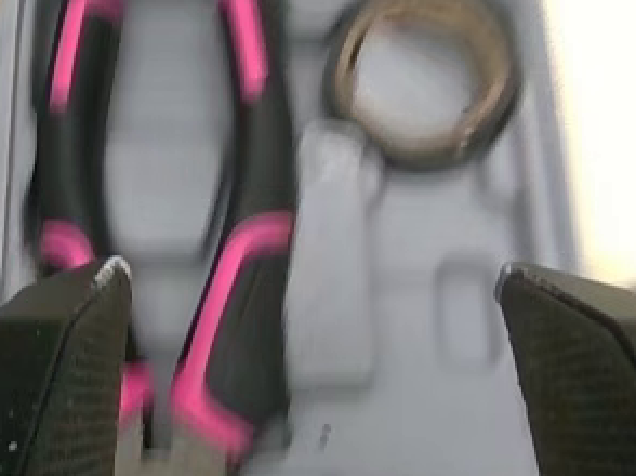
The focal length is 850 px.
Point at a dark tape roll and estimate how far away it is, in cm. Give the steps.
Position in the image: (453, 11)
Edges: (353, 8), (497, 133)
Size in the image = √((497 - 353)² + (133 - 8)²) = 191 px
Actual size ≈ 4.3 cm
Depth = focal length × actual size / size in the image = 850 × 4.3 / 191 = 19.1 cm
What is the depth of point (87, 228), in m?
0.169
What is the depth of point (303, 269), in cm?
17.7
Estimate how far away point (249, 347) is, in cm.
16.1
